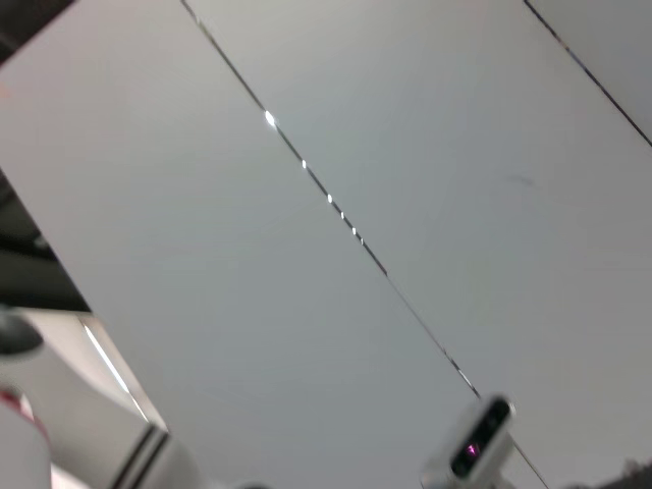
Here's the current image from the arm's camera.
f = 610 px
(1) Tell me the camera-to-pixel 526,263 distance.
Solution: Depth: 85.7cm.
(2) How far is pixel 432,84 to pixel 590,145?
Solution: Approximately 23.8cm.
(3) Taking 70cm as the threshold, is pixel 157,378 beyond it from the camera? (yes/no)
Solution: yes
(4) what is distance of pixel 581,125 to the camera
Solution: About 87.2cm.
